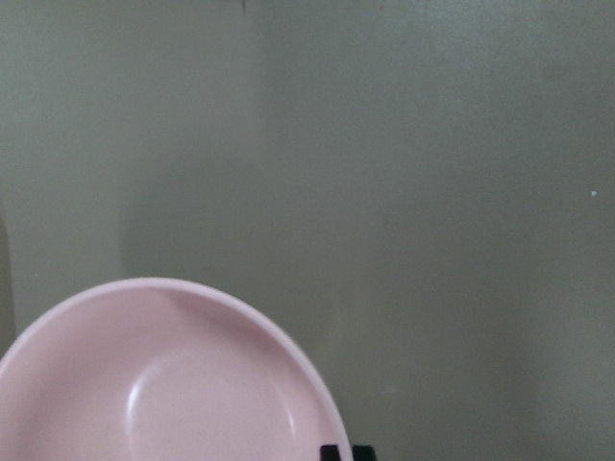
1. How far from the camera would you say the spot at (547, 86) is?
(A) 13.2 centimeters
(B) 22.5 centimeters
(B)
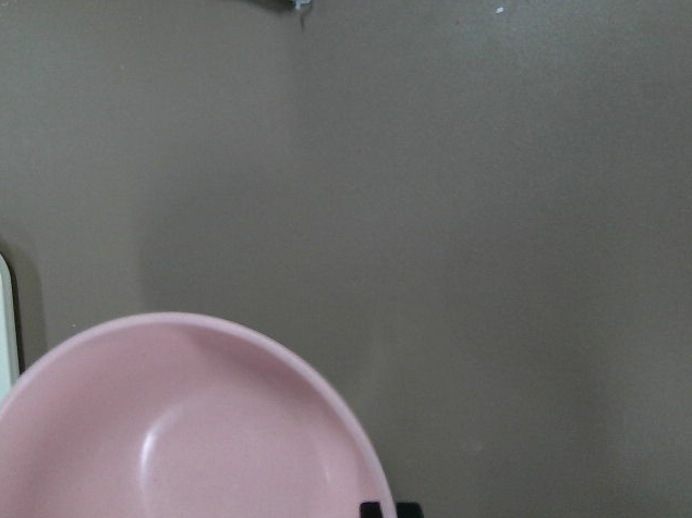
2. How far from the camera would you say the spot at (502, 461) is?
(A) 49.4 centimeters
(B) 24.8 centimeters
(B)
